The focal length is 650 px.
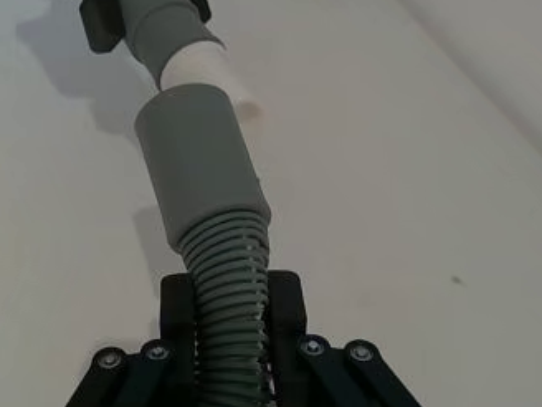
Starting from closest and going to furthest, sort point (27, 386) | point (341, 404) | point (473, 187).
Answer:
point (341, 404) < point (27, 386) < point (473, 187)

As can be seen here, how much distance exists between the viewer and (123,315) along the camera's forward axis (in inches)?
9.81

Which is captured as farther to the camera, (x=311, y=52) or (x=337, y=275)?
(x=311, y=52)

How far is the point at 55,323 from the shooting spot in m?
0.233

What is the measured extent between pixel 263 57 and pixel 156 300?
260mm

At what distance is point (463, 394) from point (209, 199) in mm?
194

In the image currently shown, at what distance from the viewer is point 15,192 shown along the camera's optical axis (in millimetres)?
272

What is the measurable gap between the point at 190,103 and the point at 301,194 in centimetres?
19.9

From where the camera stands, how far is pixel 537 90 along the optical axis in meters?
0.550

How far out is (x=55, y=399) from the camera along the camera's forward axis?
0.687 ft

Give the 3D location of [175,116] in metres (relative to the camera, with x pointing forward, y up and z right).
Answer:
(0.179, 0.024, -0.027)

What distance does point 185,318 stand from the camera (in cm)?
15.6

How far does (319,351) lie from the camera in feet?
0.494

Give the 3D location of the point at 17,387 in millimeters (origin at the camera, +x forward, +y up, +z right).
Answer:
(206, -61, -84)

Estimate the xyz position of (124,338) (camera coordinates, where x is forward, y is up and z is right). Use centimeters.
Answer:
(24.1, -5.1, -5.5)

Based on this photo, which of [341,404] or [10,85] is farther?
[10,85]

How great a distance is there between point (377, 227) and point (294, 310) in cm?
22.6

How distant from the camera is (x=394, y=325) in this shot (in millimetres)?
321

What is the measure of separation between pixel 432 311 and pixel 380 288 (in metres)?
0.029

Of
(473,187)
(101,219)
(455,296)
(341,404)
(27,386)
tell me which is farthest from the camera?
(473,187)

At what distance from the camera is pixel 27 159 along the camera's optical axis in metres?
0.287

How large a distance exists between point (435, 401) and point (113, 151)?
0.188m
